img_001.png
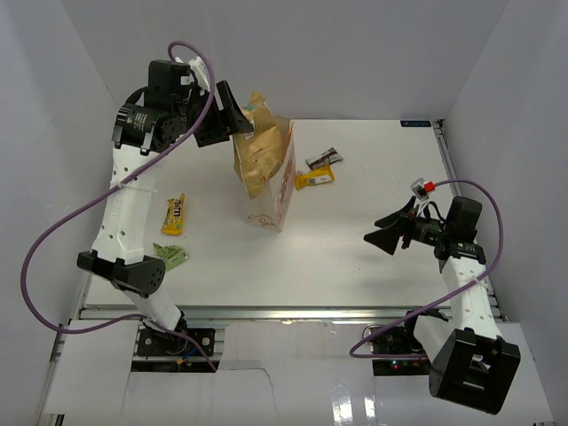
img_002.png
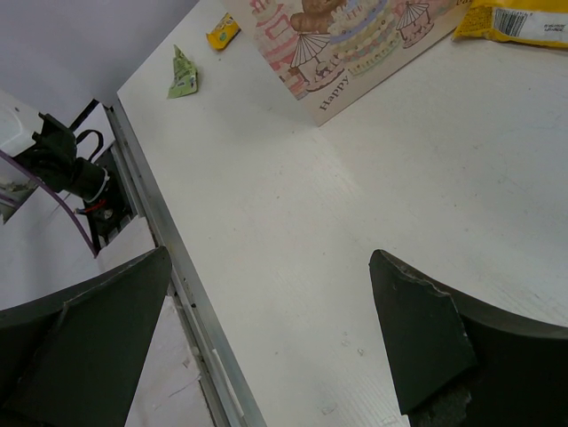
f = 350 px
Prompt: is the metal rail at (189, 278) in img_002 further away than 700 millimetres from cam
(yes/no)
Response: No

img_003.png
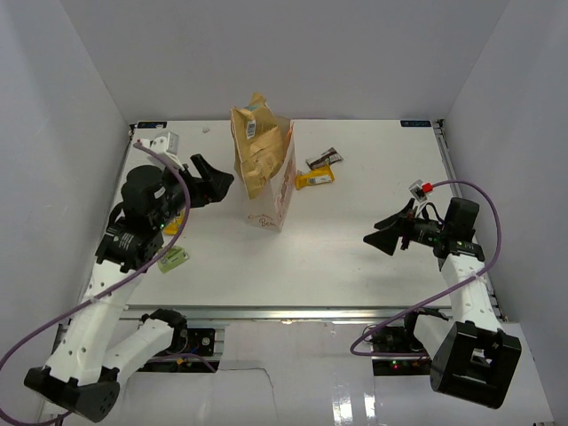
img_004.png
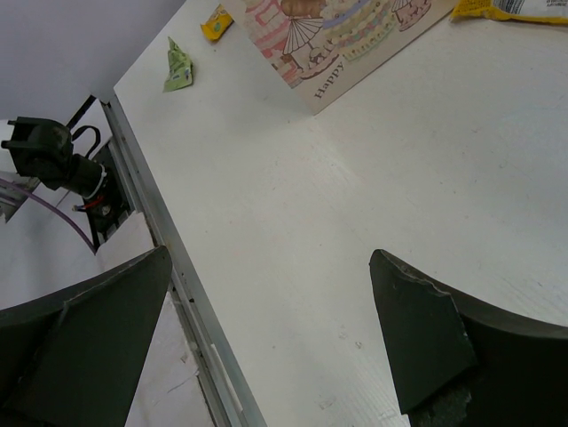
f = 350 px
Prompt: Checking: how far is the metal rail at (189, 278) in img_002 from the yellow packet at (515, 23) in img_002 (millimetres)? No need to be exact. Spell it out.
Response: Four hundred twenty-seven millimetres

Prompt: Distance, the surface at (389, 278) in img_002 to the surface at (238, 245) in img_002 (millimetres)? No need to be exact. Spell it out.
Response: Two hundred ninety-four millimetres

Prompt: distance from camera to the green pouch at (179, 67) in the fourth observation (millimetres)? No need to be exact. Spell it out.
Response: Five hundred ninety-nine millimetres

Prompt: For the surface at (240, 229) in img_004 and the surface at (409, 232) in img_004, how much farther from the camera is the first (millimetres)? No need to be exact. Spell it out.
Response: One hundred eight millimetres

